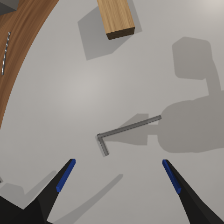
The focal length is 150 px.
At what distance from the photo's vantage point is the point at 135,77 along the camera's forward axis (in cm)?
15.3

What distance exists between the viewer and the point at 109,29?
121 mm

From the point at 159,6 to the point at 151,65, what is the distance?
0.070m

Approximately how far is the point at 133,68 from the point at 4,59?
0.170 meters

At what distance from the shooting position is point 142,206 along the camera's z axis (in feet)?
0.625

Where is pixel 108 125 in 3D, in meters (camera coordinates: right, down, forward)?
(-0.003, 0.015, 0.167)

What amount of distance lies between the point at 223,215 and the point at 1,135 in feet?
1.388

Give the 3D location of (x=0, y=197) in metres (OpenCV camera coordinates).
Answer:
(-1.480, 1.116, 1.376)

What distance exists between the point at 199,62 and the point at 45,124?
195 mm

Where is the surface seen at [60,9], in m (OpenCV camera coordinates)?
(-0.061, -0.120, 0.142)

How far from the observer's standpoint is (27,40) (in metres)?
0.153

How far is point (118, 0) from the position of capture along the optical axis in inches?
4.48

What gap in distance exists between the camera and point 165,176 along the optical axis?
175 mm

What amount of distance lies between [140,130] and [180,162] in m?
0.070

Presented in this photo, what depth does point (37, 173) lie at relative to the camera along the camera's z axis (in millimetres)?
195

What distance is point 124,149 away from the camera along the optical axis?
0.172 m

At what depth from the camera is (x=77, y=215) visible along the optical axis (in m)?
0.208
